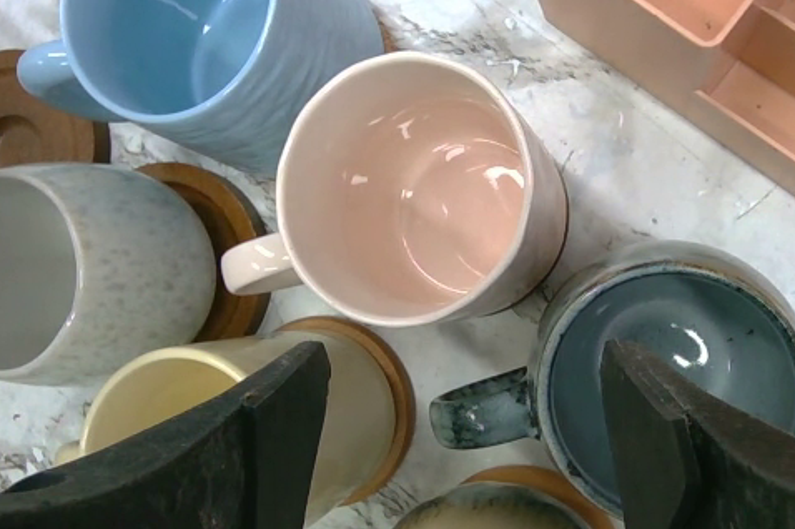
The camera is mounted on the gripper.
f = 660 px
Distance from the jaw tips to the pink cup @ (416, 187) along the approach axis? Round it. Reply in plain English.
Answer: For the fingertips to be even with the pink cup @ (416, 187), the arm must advance 13 cm.
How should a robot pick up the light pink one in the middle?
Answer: Grip it gently by its handle or rim, keep it steady, and avoid knocking it against its neighbours, since it could chip or break.
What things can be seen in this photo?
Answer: There are several mugs, some round brown coasters or lids, part of a divided tray and two dark gripper fingers on a marbled surface.
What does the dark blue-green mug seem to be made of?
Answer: It seems to be made of glazed ceramic.
